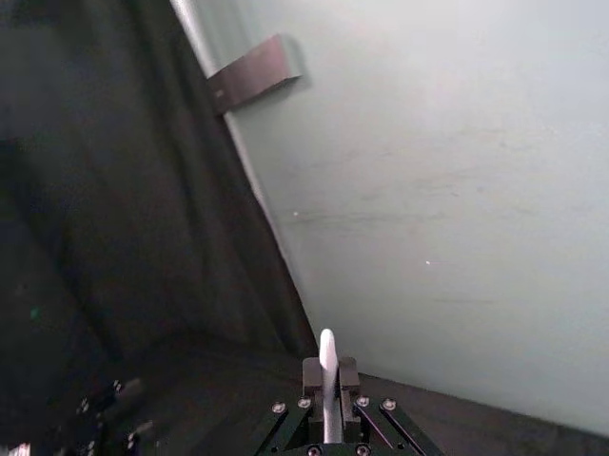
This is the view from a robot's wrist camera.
Tell me how far into the scene the spot at pixel x=74, y=242 sits, measured from the camera.
Answer: 82.8 cm
What's the distance to the spot at pixel x=402, y=66 from the camera position?
Answer: 64.3 cm
quick check: the spot at pixel x=305, y=66 or the spot at pixel x=364, y=331 closer to cam?
Answer: the spot at pixel x=305, y=66
What's the camera's distance to the spot at pixel x=257, y=62?
Answer: 79.2 cm
Range to the spot at pixel x=107, y=61?
Answer: 83.6 cm
For this image, determine the depth of the spot at pixel x=407, y=409.
Answer: 47.0 cm
Estimate, in the real 3D scene, the distance from the spot at pixel x=407, y=409 to the spot at pixel x=364, y=331.
Answer: 50.3 cm
